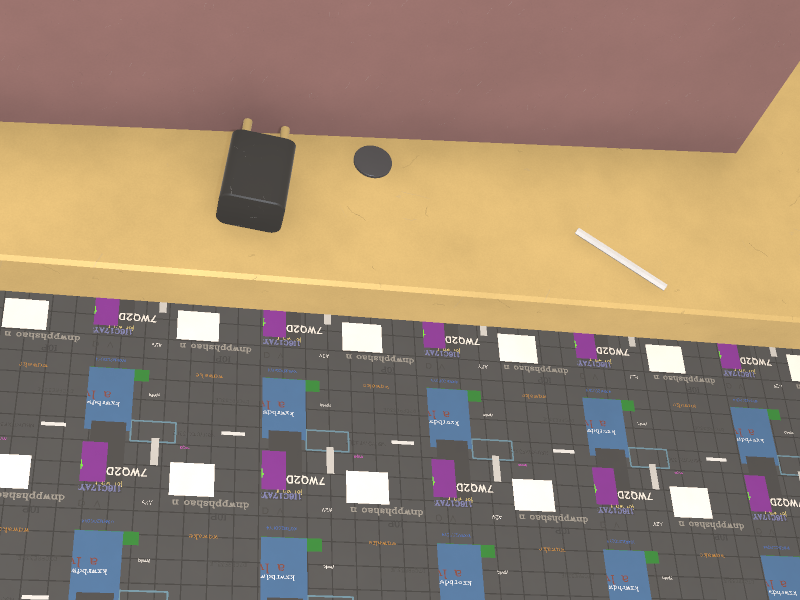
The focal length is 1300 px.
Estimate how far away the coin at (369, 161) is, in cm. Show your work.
Real size ≈ 2.0 cm
Endpoints: (353, 161), (391, 161)
Apparent size = 391 − 353 = 38 px
Depth = focal length × real size / apparent size = 1300 × 2.0 / 38 = 68.4 cm
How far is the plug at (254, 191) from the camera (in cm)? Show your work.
Real size ≈ 4.7 cm
Endpoints: (247, 227), (266, 134)
Apparent size = √((266 − 247)² + (227 − 134)²) = 95 px
Depth = focal length × real size / apparent size = 1300 × 4.7 / 95 = 64.3 cm
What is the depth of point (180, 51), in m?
0.60
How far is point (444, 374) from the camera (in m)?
1.47
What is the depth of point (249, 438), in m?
1.38
